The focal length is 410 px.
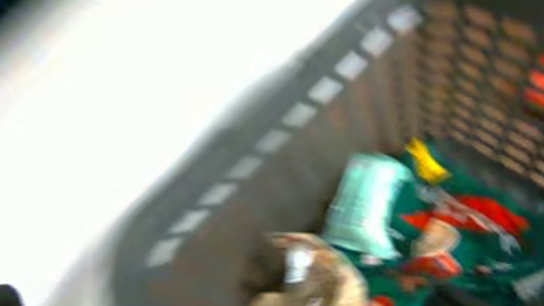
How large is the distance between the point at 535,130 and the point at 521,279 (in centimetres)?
15.1

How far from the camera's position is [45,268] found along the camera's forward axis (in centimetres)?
47.4

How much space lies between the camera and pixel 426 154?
0.528 meters

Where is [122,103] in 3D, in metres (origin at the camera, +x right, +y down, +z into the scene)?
(-0.161, -0.053, 0.432)

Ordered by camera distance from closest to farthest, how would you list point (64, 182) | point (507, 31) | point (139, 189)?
1. point (507, 31)
2. point (64, 182)
3. point (139, 189)

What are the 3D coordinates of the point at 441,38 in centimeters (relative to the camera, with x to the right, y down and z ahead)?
(17.3, -11.8, 44.4)

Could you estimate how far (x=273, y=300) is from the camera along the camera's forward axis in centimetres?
48.1

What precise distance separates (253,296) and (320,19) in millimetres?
379

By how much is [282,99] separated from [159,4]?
0.517ft

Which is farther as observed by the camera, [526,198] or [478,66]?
[526,198]

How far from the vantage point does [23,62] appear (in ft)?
1.133

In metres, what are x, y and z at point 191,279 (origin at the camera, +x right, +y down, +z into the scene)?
(-0.081, 0.127, 0.405)

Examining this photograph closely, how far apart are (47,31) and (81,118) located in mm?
95

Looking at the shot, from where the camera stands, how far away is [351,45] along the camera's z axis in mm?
402

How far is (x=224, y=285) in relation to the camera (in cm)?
46.1

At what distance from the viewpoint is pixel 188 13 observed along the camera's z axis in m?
0.431

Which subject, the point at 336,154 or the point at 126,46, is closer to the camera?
the point at 126,46

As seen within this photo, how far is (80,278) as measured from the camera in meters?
0.524

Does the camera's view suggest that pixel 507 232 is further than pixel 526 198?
No

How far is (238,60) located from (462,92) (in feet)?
0.852

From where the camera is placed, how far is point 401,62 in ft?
1.526

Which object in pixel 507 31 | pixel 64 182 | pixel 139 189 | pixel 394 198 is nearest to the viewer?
pixel 507 31

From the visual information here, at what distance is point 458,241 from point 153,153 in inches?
13.59
